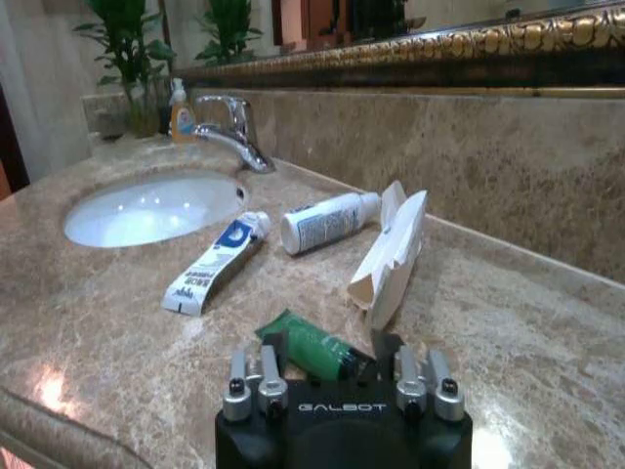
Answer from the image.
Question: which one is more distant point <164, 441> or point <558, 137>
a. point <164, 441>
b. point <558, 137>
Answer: b

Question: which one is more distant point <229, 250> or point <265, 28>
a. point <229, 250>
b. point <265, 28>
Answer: b

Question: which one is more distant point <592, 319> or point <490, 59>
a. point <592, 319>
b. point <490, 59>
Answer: b

